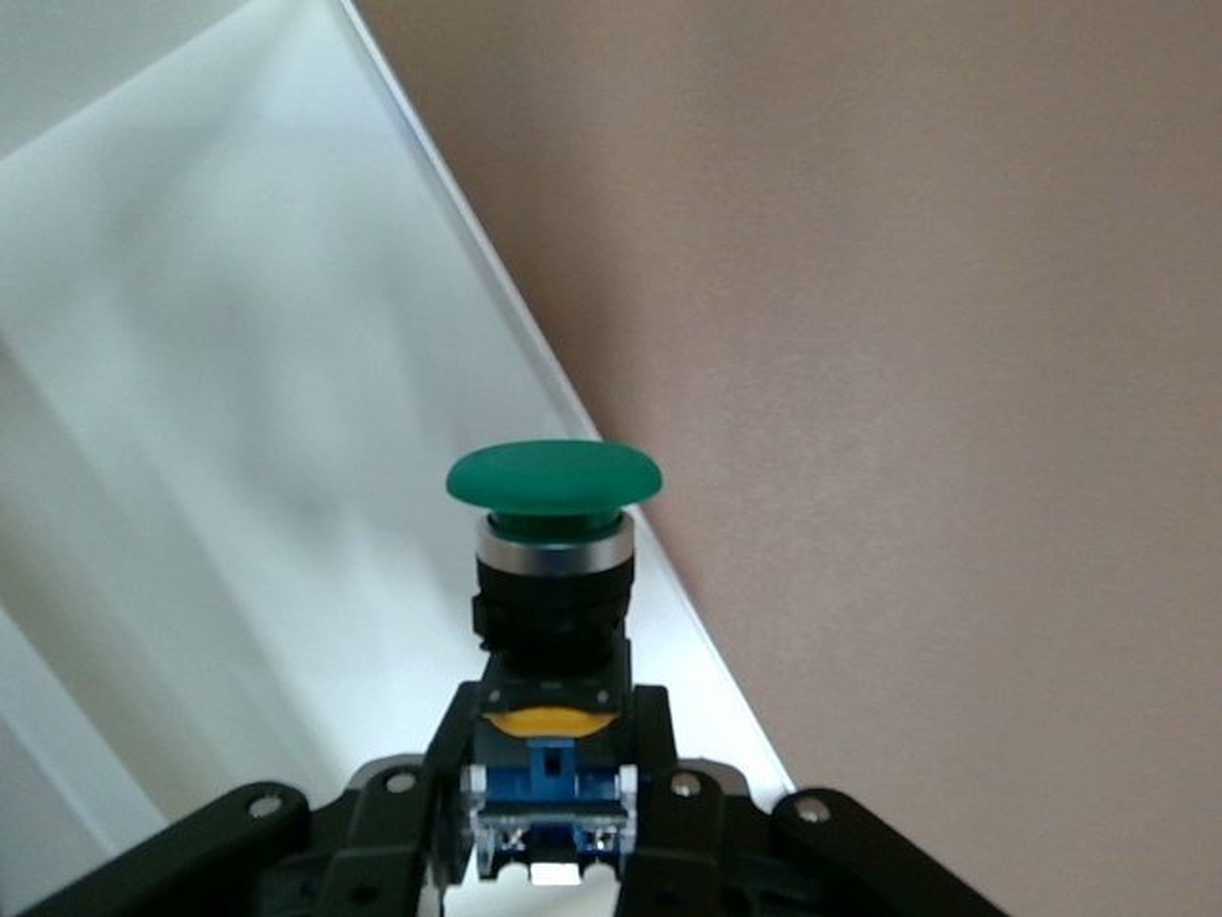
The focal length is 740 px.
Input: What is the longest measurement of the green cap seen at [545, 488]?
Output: 36 millimeters
